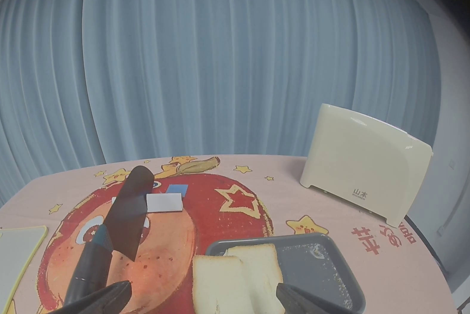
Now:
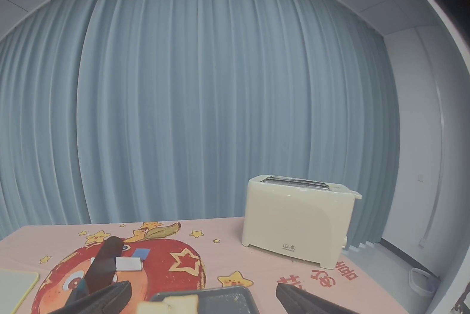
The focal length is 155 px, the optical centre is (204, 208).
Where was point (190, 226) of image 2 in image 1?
[231, 161]
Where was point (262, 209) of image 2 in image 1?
[336, 142]
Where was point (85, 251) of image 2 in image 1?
[104, 193]
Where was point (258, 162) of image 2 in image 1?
[297, 102]
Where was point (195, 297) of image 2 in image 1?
[271, 247]
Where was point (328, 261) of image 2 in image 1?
[395, 217]
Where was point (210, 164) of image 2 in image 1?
[243, 99]
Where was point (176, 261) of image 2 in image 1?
[227, 200]
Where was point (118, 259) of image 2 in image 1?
[149, 196]
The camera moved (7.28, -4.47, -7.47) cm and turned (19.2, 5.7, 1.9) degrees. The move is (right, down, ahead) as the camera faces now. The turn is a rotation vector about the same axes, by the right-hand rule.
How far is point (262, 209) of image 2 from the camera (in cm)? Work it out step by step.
In image 1: (336, 142)
Lens distortion: too large to triangulate
Depth by eye ≈ 31.8 cm
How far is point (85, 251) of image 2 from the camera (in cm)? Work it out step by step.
In image 1: (104, 193)
Lens distortion: too large to triangulate
Depth by eye ≈ 34.2 cm
